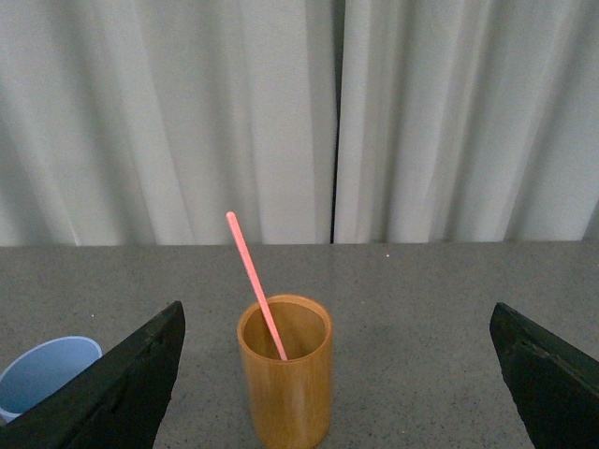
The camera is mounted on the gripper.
the blue cup @ <49, 365> forward separation from the jaw tips along the gripper's pointing direction (centimeters):
15
L/R of the blue cup @ <49, 365> w.r.t. gripper:
left
the blue cup @ <49, 365> vertical alignment error from the gripper axis, hand camera (centimeters):
down 20
